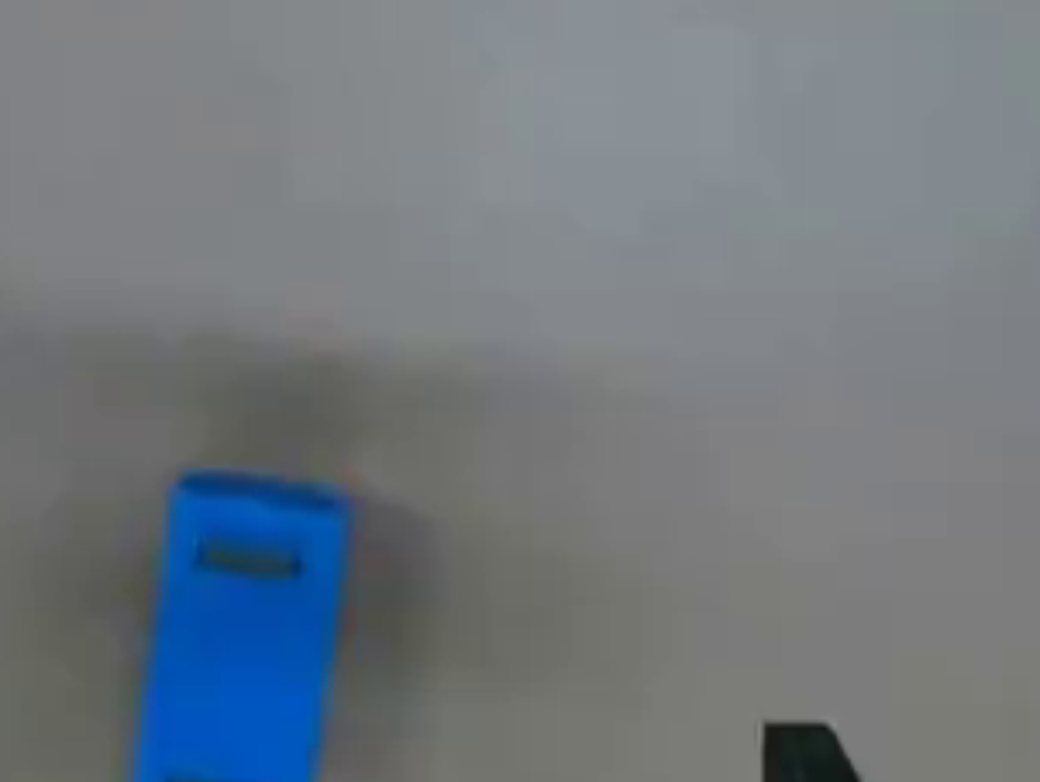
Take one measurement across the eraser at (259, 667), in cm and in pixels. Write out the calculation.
True span ≈ 5.4 cm
Endpoints: (149, 652), (330, 677)
Span in pixels = √((330 − 149)² + (677 − 652)²) = 183 px
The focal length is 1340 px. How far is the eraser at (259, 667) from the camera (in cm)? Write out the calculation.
Depth = focal length × true span / span in pixels = 1340 × 5.4 / 183 = 39.5 cm
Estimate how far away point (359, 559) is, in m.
0.42
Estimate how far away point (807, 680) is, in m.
0.42
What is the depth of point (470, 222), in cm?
42.0
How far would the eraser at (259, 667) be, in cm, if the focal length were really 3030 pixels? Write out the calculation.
Depth = focal length × true span / span in pixels = 3030 × 5.4 / 183 = 89.4 cm
